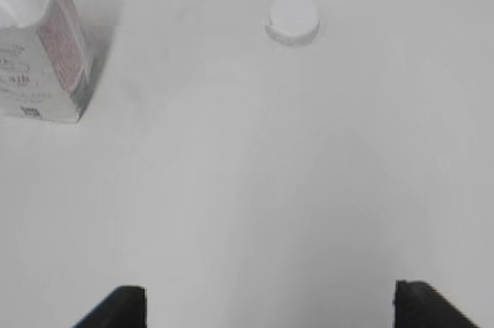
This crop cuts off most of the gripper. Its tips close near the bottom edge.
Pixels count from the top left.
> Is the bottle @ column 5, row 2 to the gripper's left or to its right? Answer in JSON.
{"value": "left"}
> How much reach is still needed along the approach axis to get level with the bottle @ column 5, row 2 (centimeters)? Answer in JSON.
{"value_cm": 21.5}
